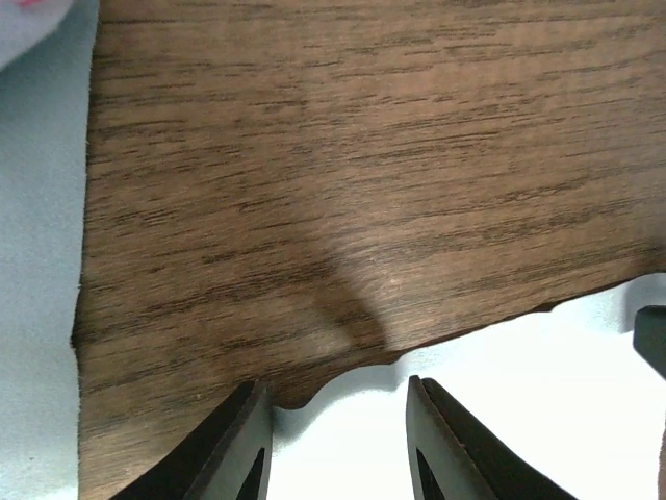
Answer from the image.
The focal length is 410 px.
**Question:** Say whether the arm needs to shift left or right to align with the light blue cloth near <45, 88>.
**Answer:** left

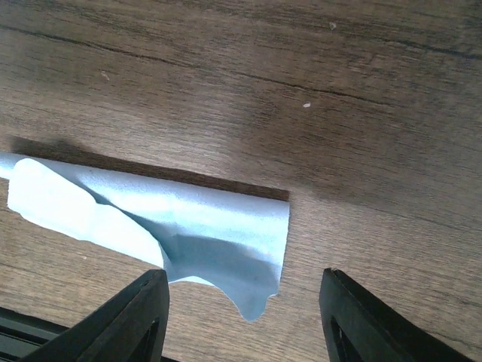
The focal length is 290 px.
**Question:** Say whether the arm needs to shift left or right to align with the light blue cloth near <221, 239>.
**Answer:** left

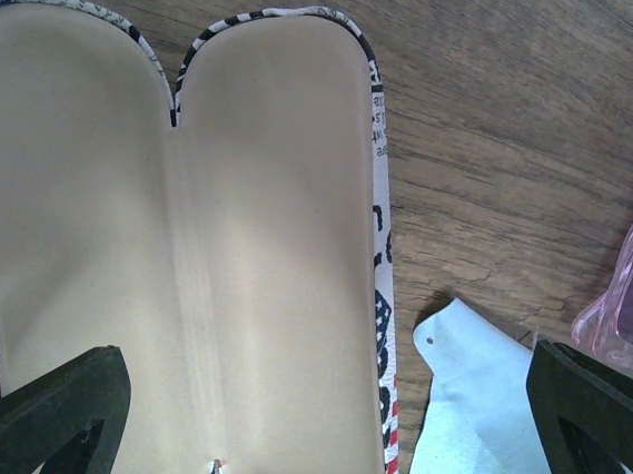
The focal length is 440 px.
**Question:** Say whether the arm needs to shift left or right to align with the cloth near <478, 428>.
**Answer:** right

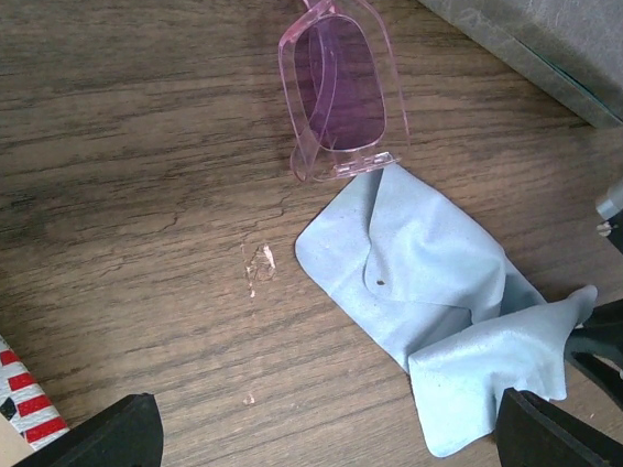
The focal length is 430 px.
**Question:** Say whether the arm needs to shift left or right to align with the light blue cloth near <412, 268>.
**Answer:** right

